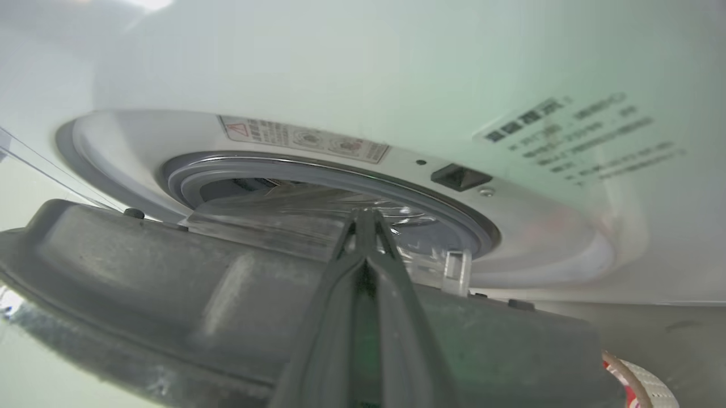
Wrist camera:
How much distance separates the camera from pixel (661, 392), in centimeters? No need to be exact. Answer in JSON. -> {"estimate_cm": 33}
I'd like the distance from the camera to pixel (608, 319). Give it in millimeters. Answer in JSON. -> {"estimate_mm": 423}
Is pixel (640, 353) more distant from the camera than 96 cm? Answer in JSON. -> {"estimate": false}
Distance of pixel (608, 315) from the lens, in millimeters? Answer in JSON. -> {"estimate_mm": 424}
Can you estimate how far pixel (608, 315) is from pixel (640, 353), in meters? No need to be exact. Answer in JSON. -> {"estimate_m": 0.06}
